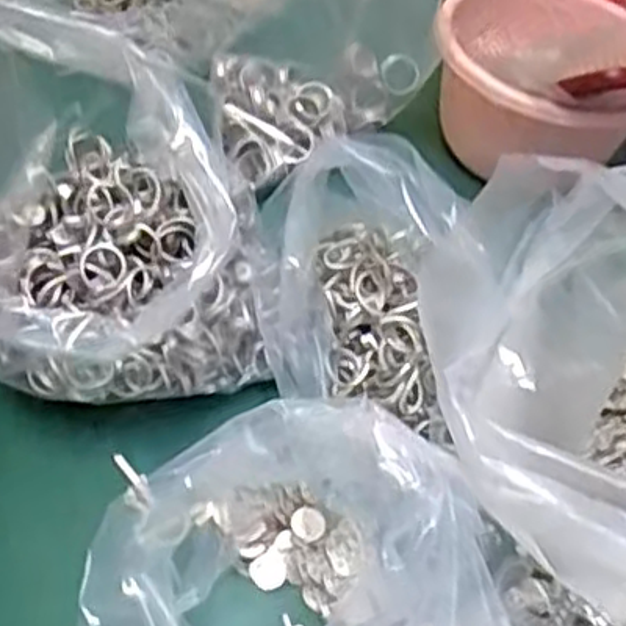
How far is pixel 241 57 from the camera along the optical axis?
0.588 meters

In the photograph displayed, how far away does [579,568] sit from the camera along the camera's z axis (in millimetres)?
364

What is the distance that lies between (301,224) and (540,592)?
19.3 centimetres

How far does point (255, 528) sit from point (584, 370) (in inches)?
6.11

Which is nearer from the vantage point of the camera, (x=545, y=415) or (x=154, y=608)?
(x=154, y=608)

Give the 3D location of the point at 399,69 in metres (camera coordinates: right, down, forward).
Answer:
(0.054, -0.153, 0.601)

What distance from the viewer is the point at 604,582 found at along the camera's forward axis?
1.189 ft

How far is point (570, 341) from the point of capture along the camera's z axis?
0.389 m

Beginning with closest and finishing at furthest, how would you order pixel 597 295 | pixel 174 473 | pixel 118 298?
pixel 174 473, pixel 597 295, pixel 118 298

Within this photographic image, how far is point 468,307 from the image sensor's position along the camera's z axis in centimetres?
39.8

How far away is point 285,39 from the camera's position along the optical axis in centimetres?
63.0

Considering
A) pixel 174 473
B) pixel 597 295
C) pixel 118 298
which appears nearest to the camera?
pixel 174 473

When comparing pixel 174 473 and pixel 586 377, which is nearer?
pixel 174 473

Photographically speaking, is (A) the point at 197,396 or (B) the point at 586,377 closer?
(B) the point at 586,377

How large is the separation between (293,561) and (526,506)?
0.109 metres

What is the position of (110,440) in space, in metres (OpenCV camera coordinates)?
(-0.094, 0.059, 0.441)

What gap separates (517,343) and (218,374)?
0.470 ft

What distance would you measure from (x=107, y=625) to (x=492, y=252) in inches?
8.16

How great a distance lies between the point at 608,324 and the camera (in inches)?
15.05

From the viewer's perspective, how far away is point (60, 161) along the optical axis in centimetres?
46.3

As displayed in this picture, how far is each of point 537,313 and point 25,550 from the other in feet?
0.768

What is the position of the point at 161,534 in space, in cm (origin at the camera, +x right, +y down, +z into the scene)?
(-6.6, 9.7, 41.7)

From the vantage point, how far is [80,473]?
42.8 cm
